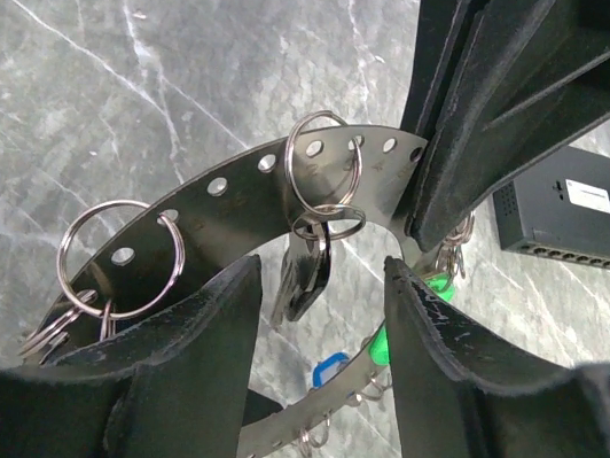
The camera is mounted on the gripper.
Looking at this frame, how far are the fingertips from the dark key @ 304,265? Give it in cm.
2.0
